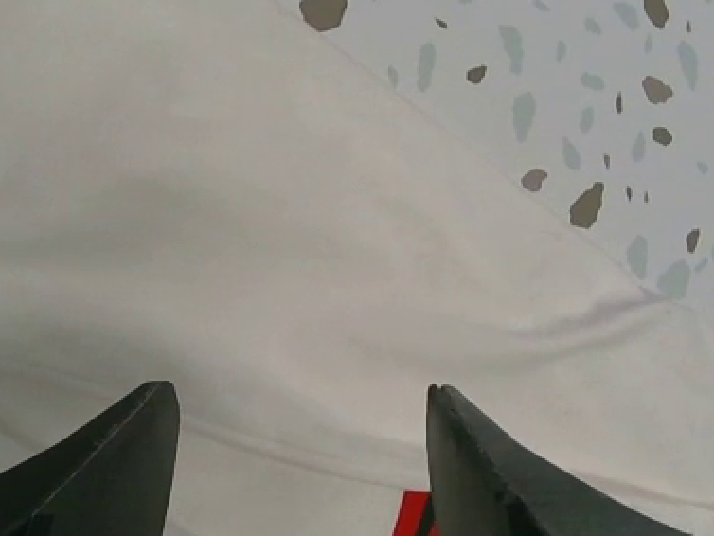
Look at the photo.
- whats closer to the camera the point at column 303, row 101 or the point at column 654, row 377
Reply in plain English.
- In this photo, of the point at column 303, row 101 and the point at column 654, row 377, the one closer to the camera is the point at column 303, row 101.
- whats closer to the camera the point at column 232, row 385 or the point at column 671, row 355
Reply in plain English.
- In this photo, of the point at column 232, row 385 and the point at column 671, row 355, the one closer to the camera is the point at column 232, row 385.
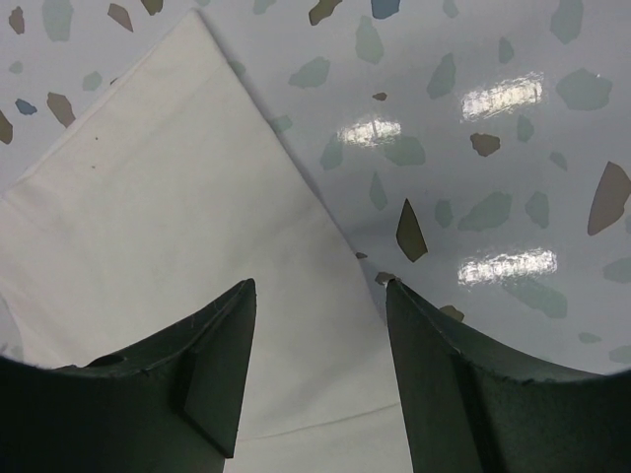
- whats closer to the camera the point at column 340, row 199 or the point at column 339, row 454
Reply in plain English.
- In this photo, of the point at column 340, row 199 and the point at column 339, row 454, the one closer to the camera is the point at column 340, row 199.
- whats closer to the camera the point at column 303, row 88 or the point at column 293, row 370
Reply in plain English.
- In this photo, of the point at column 303, row 88 and the point at column 293, row 370, the one closer to the camera is the point at column 303, row 88.
